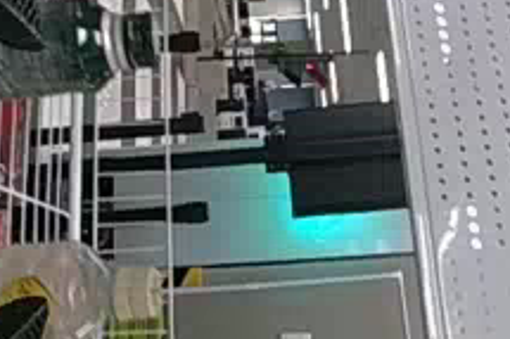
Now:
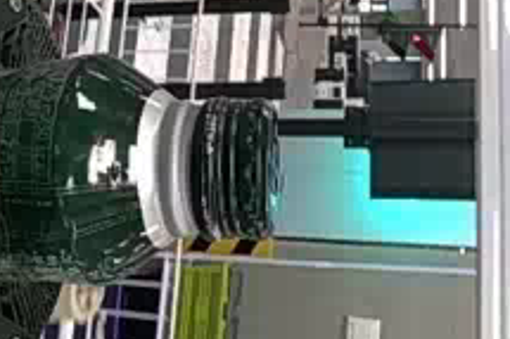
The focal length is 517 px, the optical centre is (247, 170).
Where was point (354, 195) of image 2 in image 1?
[278, 217]
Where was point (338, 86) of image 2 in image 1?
[239, 116]
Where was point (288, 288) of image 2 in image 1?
[221, 314]
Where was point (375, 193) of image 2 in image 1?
[298, 212]
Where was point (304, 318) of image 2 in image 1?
out of view
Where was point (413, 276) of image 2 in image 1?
[336, 287]
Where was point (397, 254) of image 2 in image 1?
[319, 269]
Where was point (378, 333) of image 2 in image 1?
out of view
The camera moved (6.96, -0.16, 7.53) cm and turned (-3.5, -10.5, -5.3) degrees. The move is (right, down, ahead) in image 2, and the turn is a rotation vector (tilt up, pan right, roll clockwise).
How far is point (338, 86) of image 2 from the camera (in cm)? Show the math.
In image 1: (239, 116)
Lens distortion: small
With the camera's turn undone = (239, 116) rotated by (3.5, 10.5, 5.3) degrees = (341, 87)
Parallax in x = 341 - 338 = 3 px, too small to triangulate
Estimated depth ~ 844.2 cm
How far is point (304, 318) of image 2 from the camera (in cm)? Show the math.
In image 1: out of view, so can't triangulate
Estimated depth ~ 201.2 cm
